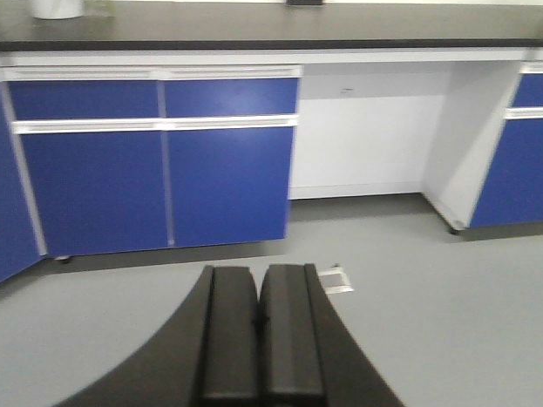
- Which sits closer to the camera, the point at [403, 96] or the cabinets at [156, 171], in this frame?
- the cabinets at [156, 171]
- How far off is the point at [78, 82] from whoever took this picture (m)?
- 1.083m
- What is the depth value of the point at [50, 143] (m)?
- 1.145m
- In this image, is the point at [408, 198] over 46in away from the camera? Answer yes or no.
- yes
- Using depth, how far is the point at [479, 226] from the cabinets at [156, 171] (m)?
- 1.182m
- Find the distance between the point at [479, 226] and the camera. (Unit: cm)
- 162.3cm
